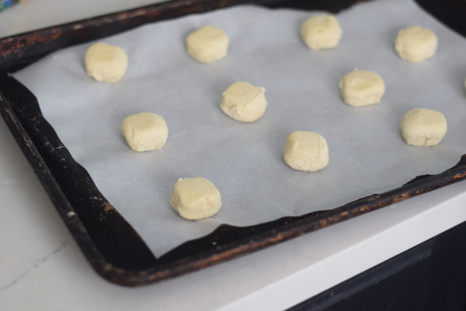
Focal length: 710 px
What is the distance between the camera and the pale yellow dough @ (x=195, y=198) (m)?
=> 0.55
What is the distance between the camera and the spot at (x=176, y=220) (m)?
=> 0.55
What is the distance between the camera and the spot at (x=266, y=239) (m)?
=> 0.51
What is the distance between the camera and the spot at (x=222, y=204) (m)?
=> 0.57
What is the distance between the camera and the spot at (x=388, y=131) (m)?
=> 0.65
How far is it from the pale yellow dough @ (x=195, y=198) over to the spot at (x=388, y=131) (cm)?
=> 21
